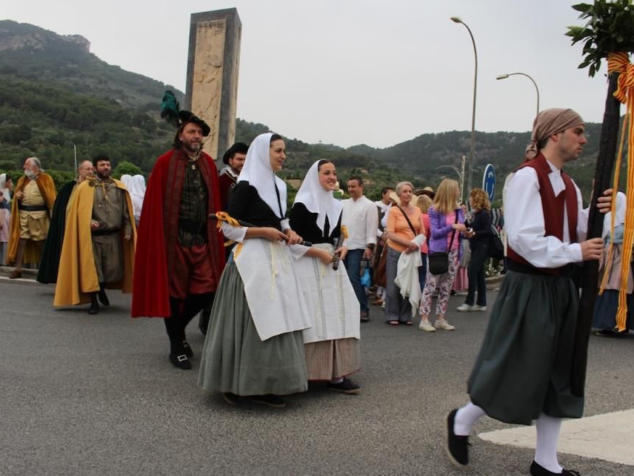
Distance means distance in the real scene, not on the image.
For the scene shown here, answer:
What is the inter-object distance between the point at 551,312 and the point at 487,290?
1069 cm

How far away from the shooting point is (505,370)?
11.1 ft

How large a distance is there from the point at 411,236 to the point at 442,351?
226cm

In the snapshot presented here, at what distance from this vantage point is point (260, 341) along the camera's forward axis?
479 cm

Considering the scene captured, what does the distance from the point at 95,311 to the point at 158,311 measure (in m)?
3.37

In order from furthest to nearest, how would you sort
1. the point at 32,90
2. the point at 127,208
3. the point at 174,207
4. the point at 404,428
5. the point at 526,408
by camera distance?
the point at 32,90, the point at 127,208, the point at 174,207, the point at 404,428, the point at 526,408

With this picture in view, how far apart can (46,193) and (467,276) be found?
7.12m

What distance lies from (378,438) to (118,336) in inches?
159

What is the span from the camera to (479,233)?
402 inches

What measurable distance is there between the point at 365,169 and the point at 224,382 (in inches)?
2850

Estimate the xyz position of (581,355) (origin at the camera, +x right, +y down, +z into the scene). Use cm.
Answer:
(133, 59, 334)

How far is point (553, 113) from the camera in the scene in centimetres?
357

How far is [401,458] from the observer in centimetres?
384

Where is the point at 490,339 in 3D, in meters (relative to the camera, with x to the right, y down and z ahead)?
(0.92, 0.53, 3.51)

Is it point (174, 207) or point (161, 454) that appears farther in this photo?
point (174, 207)

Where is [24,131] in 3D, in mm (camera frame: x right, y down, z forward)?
(-27148, -9855, 62775)

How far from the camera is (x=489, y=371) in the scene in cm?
343

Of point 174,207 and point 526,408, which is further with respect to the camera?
point 174,207

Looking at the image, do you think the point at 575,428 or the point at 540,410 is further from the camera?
the point at 575,428

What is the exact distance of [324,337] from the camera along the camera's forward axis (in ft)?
17.0

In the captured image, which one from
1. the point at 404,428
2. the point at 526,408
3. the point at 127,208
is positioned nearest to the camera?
the point at 526,408

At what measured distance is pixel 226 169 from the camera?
738 centimetres

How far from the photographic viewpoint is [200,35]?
39.8ft
